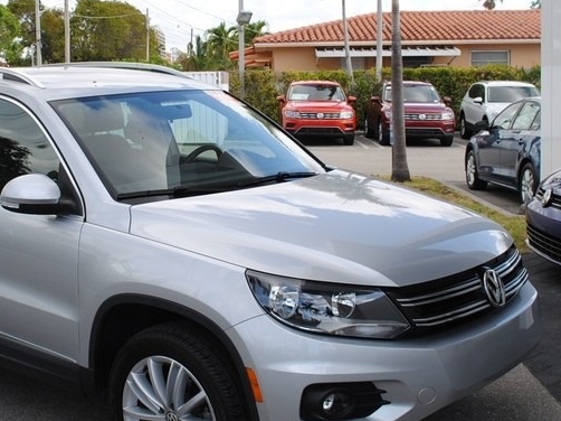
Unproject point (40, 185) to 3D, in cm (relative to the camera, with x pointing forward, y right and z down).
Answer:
(345, -104, -11)

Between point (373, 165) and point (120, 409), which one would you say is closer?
point (120, 409)

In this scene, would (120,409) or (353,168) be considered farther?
(353,168)

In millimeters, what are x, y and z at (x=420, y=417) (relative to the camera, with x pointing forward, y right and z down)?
(3117, 503, 745)

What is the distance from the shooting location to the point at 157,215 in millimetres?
3406

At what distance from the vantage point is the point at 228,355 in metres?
3.12

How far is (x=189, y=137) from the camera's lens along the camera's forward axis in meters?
4.18

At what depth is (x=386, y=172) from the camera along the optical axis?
15.1 metres

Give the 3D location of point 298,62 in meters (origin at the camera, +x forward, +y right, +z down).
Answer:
(33.53, 0.76, -6.14)

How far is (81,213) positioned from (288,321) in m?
1.11

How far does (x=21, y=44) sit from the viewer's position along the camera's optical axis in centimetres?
6899

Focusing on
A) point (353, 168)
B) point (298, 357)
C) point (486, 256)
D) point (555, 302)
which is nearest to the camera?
point (298, 357)

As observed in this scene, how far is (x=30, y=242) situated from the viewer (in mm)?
3646

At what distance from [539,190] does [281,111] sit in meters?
16.3

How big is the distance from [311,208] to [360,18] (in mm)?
35556

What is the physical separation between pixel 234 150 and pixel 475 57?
31345 millimetres

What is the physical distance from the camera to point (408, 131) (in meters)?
20.6

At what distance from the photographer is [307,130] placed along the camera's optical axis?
67.7 ft

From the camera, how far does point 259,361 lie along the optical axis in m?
2.97

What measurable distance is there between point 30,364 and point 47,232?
64 cm

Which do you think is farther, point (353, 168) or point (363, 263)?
point (353, 168)

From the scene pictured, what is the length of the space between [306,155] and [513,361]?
1700mm

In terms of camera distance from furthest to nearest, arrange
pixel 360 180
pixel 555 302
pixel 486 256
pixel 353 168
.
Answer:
pixel 353 168 → pixel 555 302 → pixel 360 180 → pixel 486 256
